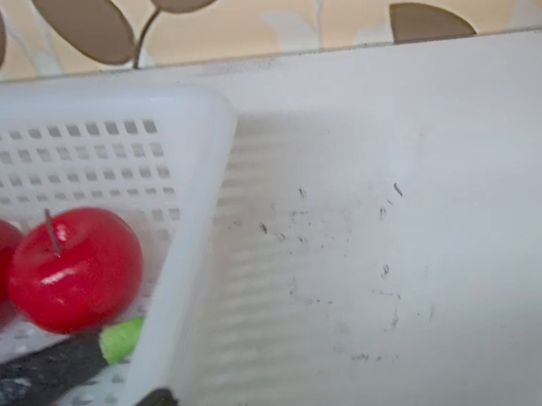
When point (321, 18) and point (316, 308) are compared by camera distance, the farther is point (321, 18).
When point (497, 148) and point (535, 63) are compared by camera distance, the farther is point (535, 63).
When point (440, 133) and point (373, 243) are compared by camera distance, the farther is point (440, 133).
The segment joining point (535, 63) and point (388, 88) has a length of 5.9 inches.
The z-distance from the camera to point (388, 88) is 16.7 inches.
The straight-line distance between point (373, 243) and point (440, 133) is 4.6 inches.
